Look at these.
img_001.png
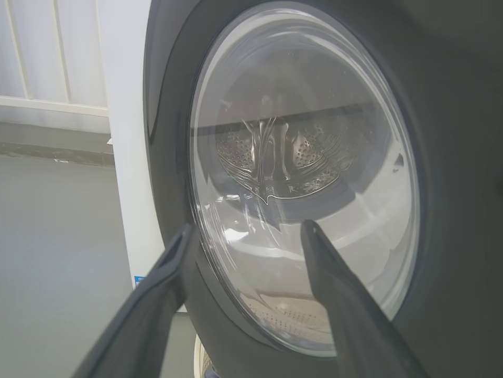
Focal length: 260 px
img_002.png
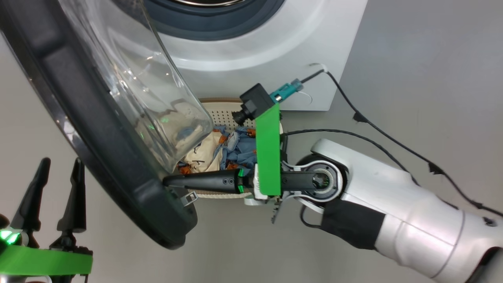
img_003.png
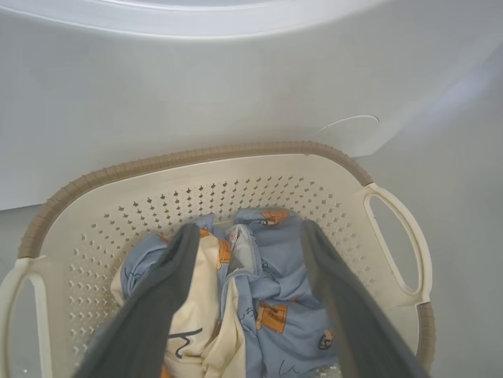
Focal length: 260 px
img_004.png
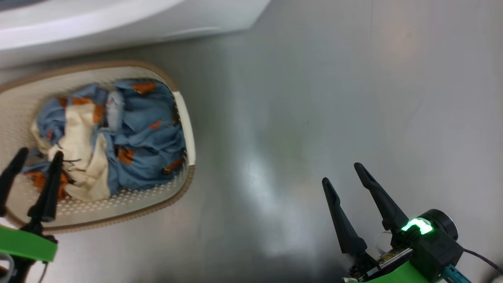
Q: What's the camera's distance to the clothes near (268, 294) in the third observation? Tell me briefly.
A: 25.6 cm.
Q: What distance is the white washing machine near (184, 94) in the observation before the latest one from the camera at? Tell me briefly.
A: Somewhere near 18.2 cm.
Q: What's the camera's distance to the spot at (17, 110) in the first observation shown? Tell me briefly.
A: 114.6 cm, roughly.
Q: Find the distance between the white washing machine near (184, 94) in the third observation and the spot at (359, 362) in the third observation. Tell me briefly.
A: approx 17.8 cm
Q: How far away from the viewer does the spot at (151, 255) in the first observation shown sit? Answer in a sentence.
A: The camera is 51.5 cm from the spot at (151, 255) in the first observation shown.
